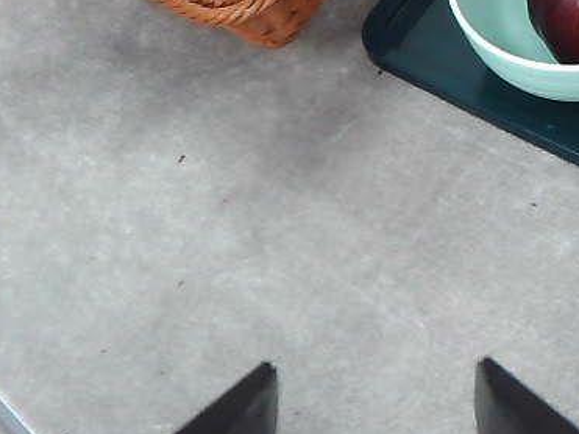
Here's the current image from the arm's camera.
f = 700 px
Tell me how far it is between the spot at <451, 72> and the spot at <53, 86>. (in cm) Approx. 25.9 centimeters
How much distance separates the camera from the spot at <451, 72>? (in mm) Approx. 364 millimeters
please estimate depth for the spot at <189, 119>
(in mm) Approx. 419 millimeters
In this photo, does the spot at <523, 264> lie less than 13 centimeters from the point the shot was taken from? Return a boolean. False
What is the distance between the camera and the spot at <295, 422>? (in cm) Approx. 31.3 centimeters
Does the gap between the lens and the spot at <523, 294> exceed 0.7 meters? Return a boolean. False
